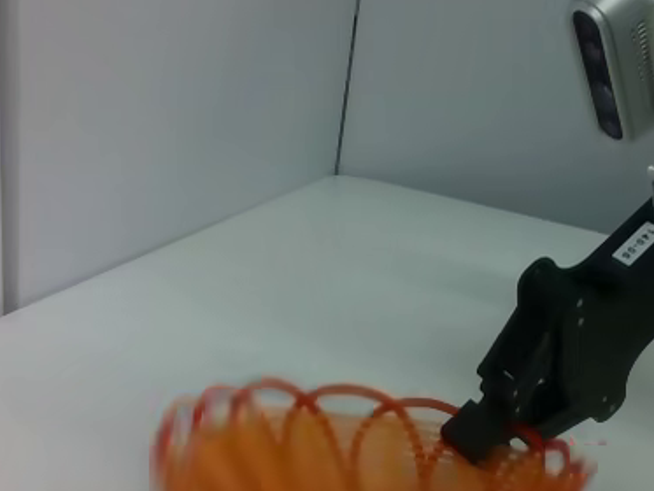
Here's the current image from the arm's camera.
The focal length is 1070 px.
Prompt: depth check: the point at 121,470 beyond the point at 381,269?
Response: nope

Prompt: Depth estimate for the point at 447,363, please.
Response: about 567mm

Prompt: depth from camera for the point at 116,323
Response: about 570mm

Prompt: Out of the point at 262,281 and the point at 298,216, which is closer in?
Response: the point at 262,281

